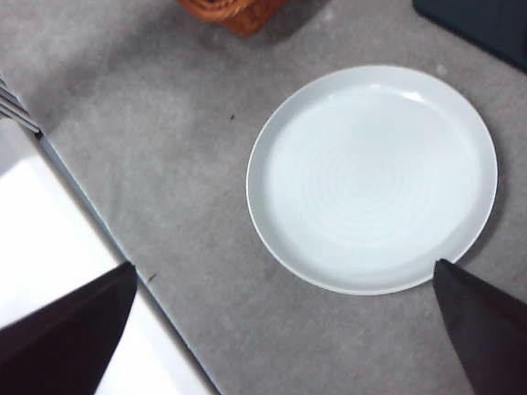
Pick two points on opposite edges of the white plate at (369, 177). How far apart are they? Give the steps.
Physical size: about 18.6 cm
Edges: (269, 250), (474, 108)
Size in pixels = sqrt((474 - 269)^2 + (250 - 108)^2) = 249 px
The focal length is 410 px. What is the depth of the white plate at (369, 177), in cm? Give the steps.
Depth = focal length * physical size / size in pixels = 410 * 18.6 / 249 = 30.6 cm
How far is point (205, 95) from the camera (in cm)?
41.0
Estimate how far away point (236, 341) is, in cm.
30.5
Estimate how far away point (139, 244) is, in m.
0.362
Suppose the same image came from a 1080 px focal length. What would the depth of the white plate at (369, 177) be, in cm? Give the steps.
Depth = focal length * physical size / size in pixels = 1080 * 18.6 / 249 = 80.7 cm
